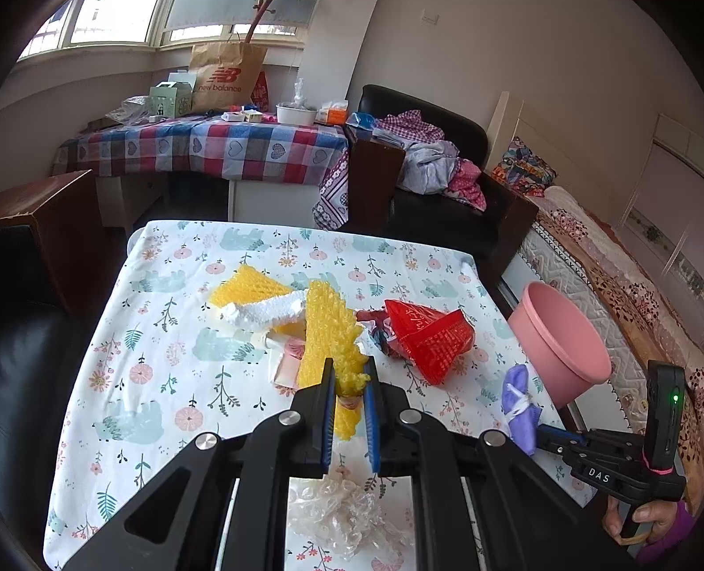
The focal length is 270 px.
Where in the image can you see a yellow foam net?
(329, 334)

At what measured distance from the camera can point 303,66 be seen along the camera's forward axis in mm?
1068

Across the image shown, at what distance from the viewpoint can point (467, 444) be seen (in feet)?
0.22

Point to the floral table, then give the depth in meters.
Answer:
(176, 352), 0.201 meters

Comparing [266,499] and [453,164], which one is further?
[453,164]

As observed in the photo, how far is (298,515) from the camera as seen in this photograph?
4.40 inches

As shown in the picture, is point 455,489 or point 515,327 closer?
point 455,489

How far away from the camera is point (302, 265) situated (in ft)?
1.11

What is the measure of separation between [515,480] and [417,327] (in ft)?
0.62

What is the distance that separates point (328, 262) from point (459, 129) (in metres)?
1.44

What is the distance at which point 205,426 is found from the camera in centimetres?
16.3

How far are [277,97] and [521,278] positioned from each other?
5.466 feet

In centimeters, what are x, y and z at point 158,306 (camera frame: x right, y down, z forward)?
(-19.8, 2.0, 22.8)

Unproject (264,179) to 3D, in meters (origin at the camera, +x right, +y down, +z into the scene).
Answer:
(-0.313, -0.385, 0.899)

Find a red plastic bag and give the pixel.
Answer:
(426, 336)

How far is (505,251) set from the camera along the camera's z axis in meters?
1.20

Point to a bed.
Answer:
[618,272]

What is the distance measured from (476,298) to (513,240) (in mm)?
1018

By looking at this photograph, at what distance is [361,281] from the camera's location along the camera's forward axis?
345mm

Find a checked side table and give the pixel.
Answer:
[198, 148]

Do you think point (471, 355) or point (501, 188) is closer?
point (471, 355)

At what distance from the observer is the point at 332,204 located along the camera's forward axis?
94.6cm

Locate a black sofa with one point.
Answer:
(25, 374)
